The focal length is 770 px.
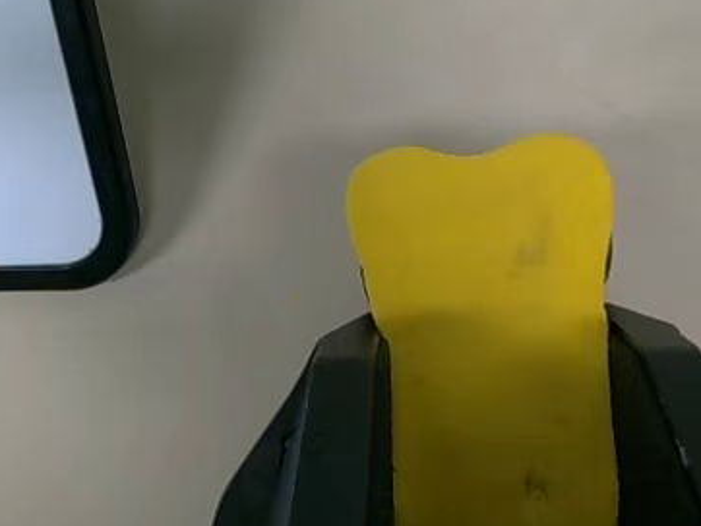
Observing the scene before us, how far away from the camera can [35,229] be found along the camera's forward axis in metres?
0.12

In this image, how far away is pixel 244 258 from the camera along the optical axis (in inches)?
4.86

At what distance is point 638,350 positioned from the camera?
7.8cm

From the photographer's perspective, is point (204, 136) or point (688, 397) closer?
point (688, 397)

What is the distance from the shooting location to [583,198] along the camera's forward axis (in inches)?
3.63

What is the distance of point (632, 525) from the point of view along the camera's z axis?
0.248ft

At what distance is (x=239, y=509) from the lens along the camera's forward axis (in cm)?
6.8

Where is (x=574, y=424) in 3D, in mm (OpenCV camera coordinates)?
(25, 18, 83)

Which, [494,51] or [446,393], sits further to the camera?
[494,51]

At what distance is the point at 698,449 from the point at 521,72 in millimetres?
70

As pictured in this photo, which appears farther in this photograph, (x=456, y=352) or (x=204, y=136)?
(x=204, y=136)

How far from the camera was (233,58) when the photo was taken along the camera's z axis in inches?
4.78

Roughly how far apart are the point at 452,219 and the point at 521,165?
0.01 metres

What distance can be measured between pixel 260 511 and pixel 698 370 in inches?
1.75

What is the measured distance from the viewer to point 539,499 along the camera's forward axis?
0.08 m

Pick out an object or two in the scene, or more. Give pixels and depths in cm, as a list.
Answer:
- yellow block (502, 387): 8.5 cm

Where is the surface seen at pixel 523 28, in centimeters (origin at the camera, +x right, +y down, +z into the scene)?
(2.7, -3.7, 11.7)
